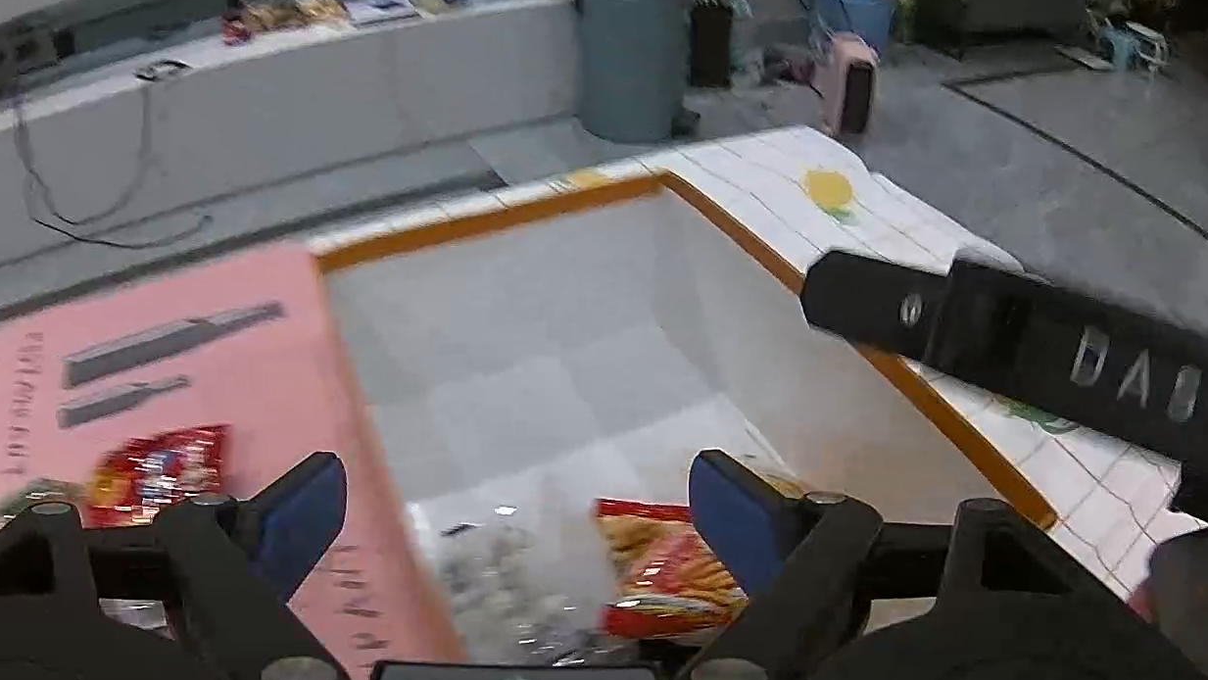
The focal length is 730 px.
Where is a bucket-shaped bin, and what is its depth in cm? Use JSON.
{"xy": [630, 48], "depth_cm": 150.4}
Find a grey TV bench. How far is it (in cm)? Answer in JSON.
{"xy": [316, 97], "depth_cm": 147.7}
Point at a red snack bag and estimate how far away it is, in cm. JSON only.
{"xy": [660, 565], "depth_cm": 29.3}
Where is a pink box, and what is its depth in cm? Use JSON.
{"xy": [171, 352], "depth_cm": 46.5}
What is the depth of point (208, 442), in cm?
36.9
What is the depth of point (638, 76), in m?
1.542
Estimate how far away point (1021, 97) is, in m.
1.949
